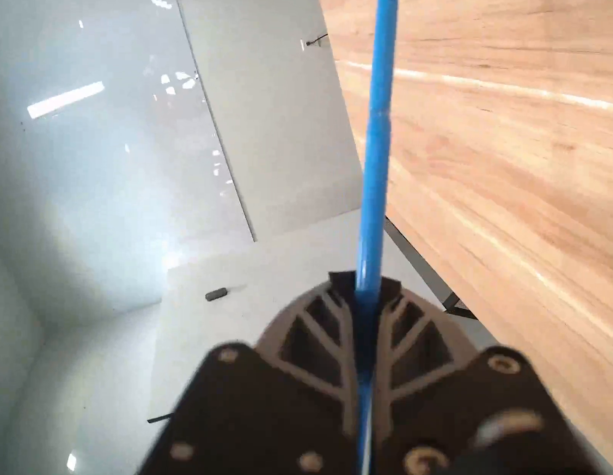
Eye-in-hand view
(1) At what distance from the camera does the spot at pixel [213, 40] appear?
Solution: 2.21 m.
(2) Give me the range from the camera to the spot at pixel [301, 68].
Solution: 2.38 m.
(3) What's the depth of the spot at pixel [204, 86] in this frame?
Solution: 2.32 m.
(4) I'd like to know the distance between the spot at pixel [204, 86] and the spot at pixel [301, 68].
Solution: 0.64 m.
